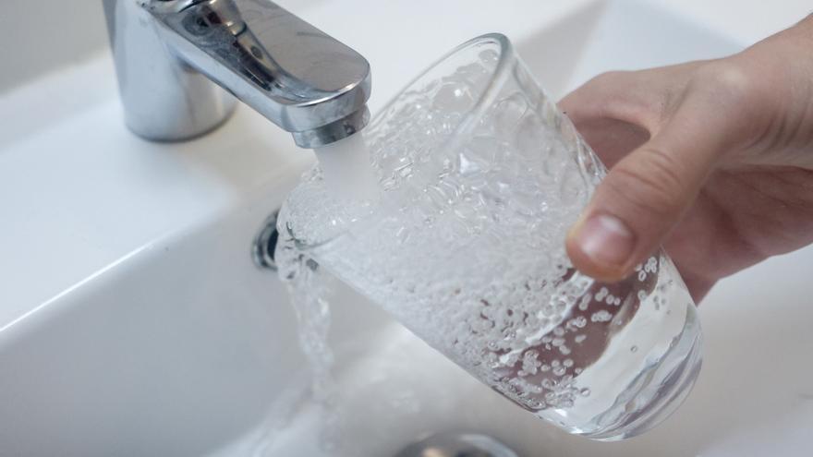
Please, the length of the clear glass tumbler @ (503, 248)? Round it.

12 cm

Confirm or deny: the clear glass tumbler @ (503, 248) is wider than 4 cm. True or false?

true

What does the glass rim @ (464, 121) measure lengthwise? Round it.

8 cm

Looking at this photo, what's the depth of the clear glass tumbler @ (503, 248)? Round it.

38 cm

